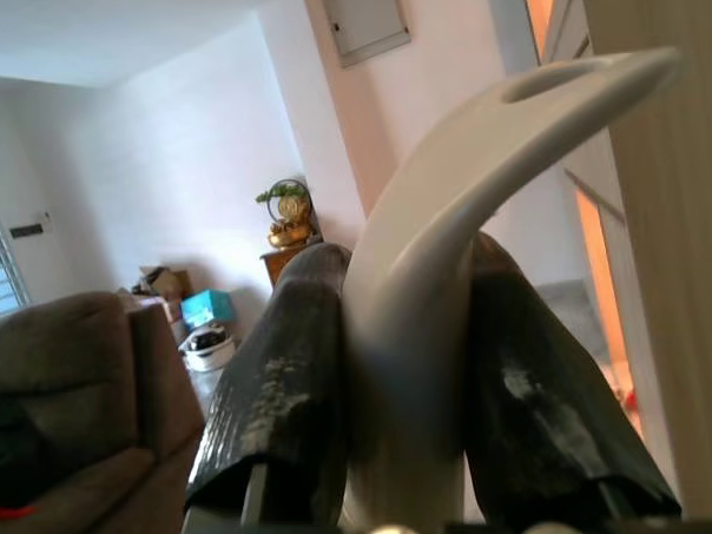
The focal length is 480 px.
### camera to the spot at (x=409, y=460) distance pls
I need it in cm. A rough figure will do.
roughly 7 cm

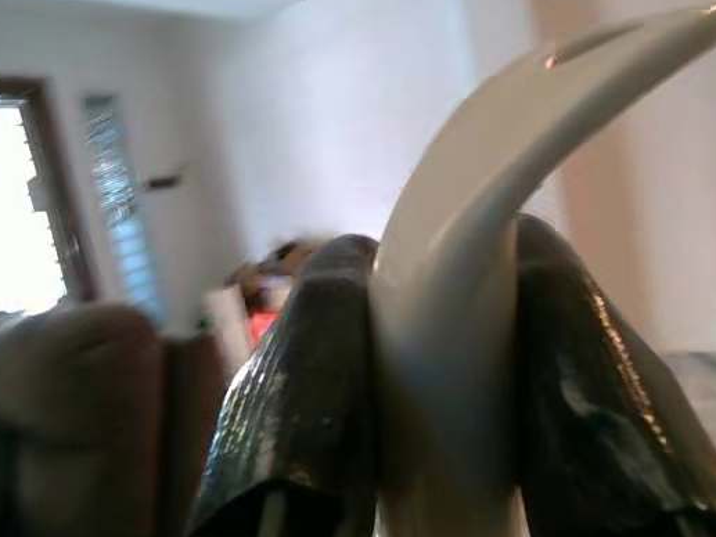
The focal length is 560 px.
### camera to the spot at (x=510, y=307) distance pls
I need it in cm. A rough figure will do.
roughly 6 cm

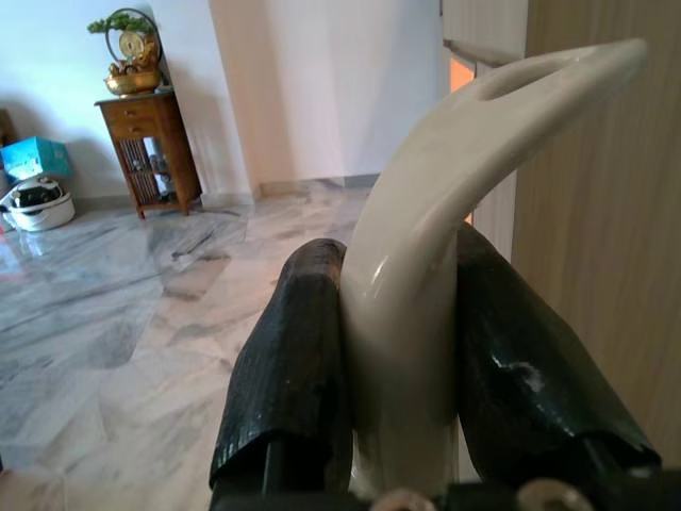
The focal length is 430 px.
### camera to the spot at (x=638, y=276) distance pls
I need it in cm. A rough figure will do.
roughly 51 cm

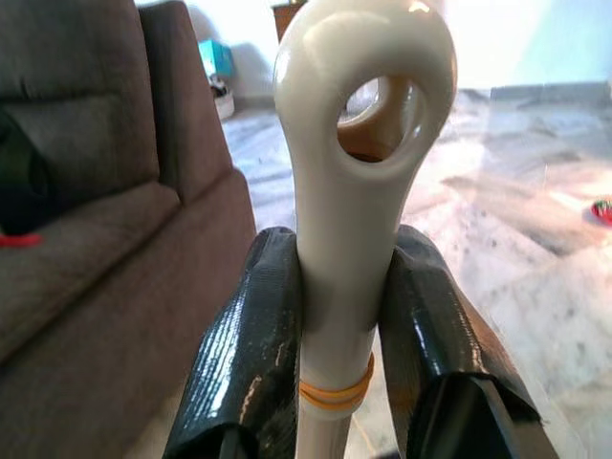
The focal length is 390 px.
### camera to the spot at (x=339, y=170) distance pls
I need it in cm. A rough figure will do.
roughly 6 cm

